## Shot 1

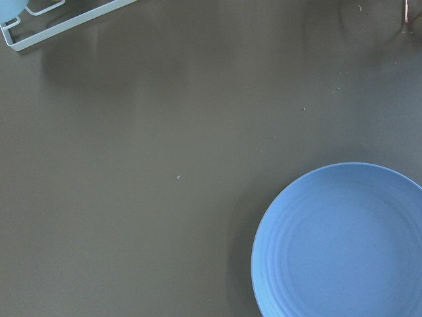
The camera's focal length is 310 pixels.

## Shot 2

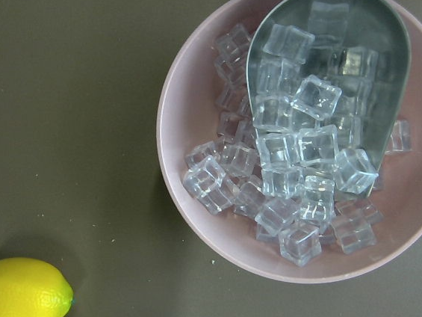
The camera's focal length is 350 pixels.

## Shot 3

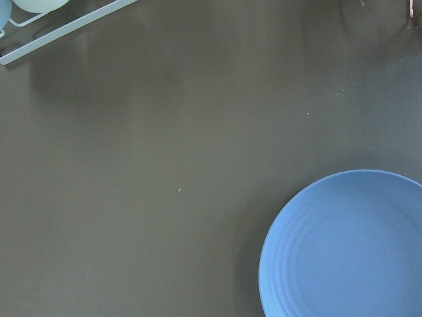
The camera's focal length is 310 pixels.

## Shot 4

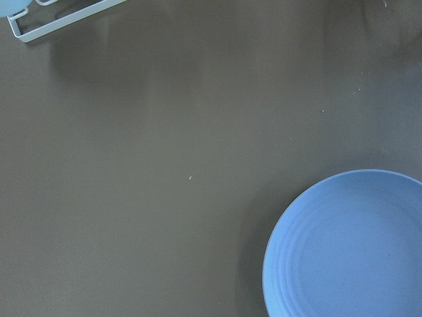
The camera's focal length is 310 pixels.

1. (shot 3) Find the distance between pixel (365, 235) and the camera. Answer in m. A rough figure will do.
0.34 m
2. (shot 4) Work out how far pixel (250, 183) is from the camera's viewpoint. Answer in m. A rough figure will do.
0.35 m
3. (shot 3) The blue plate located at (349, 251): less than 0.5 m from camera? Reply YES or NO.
YES
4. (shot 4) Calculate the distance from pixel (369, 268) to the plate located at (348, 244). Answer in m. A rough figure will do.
0.03 m
